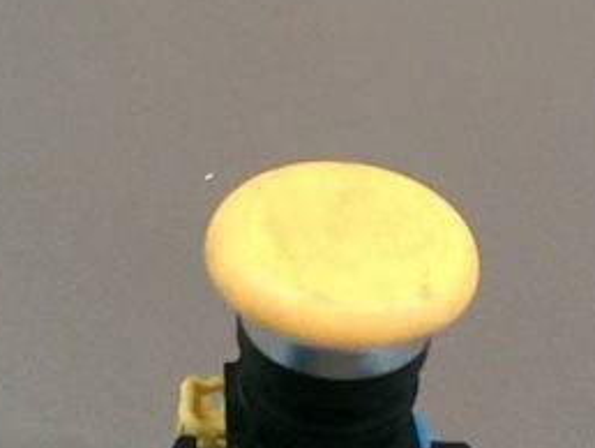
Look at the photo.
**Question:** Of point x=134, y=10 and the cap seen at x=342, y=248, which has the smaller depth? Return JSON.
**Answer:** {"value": "cap seen at x=342, y=248"}

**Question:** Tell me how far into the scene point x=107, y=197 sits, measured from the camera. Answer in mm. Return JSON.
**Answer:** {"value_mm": 258}

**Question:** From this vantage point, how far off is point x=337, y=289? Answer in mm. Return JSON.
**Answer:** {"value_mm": 119}

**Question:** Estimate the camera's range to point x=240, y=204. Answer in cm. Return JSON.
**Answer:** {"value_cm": 13.2}

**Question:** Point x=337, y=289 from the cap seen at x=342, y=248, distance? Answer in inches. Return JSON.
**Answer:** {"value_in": 0.3}

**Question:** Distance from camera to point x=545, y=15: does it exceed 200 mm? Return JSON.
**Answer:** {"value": true}

